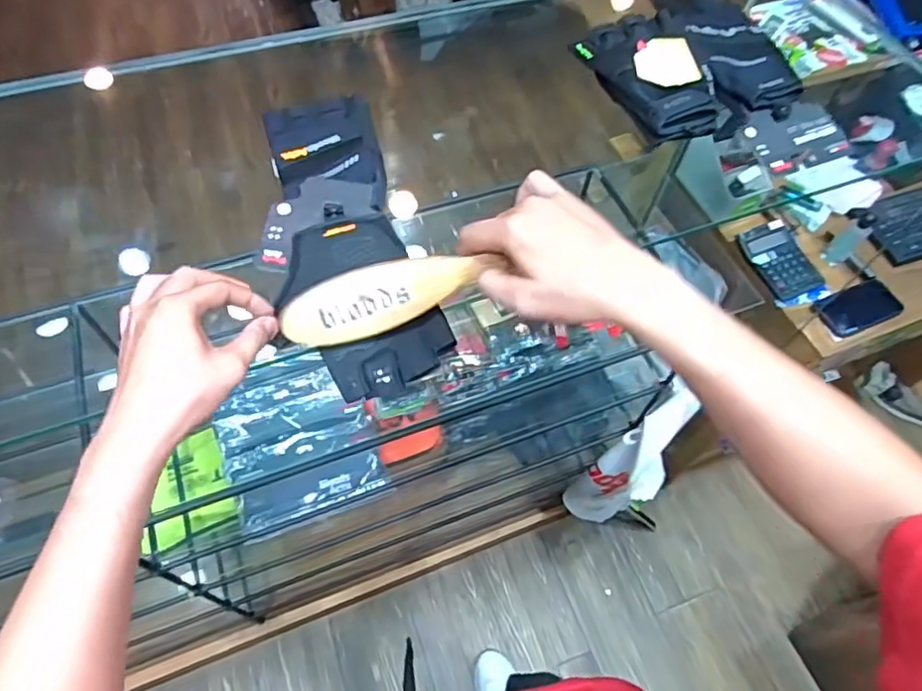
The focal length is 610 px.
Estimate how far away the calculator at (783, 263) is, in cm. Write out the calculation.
Endpoints: (756, 226), (809, 305)
Physical span ~ 16.9 cm
Span in pixels = sqrt((809 - 756)**2 + (305 - 226)**2) = 95 px
Depth = focal length * physical span / span in pixels = 610 * 16.9 / 95 = 108.5 cm
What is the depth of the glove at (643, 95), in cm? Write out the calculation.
Endpoints: (604, 26), (704, 135)
Physical span ~ 15.2 cm
Span in pixels = sqrt((704 - 604)**2 + (135 - 26)**2) = 148 px
Depth = focal length * physical span / span in pixels = 610 * 15.2 / 148 = 62.6 cm
